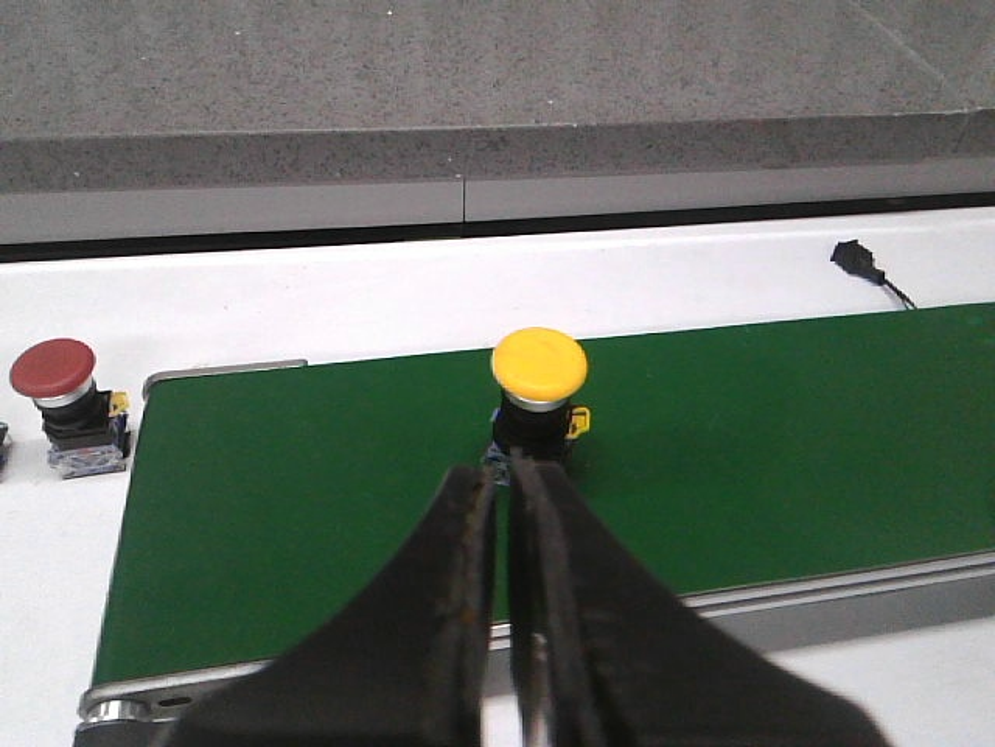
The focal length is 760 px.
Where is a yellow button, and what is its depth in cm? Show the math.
Location: (537, 364)
Endpoints: (493, 357), (587, 372)
Span in pixels = √((587 − 493)² + (372 − 357)²) = 95 px
Actual span ≈ 3.8 cm
Depth = focal length × actual span ÷ span in pixels = 760 × 3.8 ÷ 95 = 30.4 cm
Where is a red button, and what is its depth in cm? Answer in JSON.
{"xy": [56, 366], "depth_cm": 37.8}
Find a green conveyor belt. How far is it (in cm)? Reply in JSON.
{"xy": [785, 450], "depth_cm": 36.6}
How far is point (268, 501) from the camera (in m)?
0.335
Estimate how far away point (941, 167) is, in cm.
61.7
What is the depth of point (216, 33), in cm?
59.3
